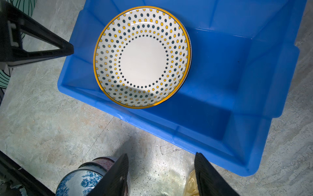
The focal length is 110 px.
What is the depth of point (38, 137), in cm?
35.3
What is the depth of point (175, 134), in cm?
16.5
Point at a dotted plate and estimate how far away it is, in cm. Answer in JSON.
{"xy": [142, 57], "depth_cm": 25.3}
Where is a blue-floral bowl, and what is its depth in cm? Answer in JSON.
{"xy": [76, 183], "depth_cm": 18.6}
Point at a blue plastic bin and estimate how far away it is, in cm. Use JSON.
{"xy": [169, 129], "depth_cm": 18.0}
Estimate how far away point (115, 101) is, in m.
0.221
